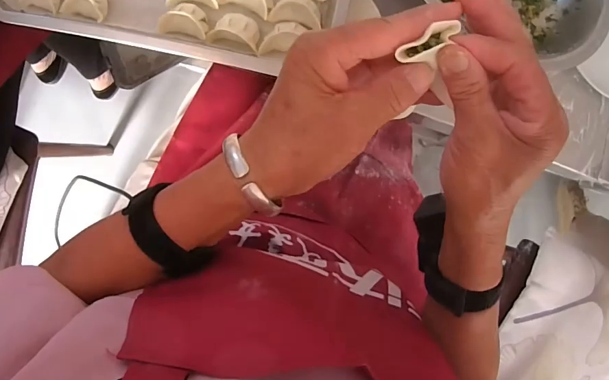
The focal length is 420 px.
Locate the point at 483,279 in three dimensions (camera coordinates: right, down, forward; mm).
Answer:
(119, 61, 258)

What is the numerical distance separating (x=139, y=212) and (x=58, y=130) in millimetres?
916

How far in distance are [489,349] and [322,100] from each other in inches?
9.18

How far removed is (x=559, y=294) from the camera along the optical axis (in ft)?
1.97

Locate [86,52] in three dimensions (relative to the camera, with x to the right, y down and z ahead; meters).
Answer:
(-0.490, -0.303, 0.820)

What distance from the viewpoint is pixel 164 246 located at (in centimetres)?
24.9

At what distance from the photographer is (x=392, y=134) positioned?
49.6cm

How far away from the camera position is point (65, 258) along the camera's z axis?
25.2 centimetres

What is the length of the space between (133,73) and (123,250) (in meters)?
0.71

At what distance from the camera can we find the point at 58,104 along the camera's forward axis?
947 millimetres

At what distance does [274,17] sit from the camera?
0.38m

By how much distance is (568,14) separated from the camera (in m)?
0.40

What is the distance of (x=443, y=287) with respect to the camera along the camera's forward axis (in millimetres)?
282

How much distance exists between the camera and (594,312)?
0.61 meters

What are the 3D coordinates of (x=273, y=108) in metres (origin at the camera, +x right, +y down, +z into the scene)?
(-0.016, -0.042, 0.213)

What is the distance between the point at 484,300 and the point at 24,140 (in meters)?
0.66

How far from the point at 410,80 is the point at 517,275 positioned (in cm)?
57.4
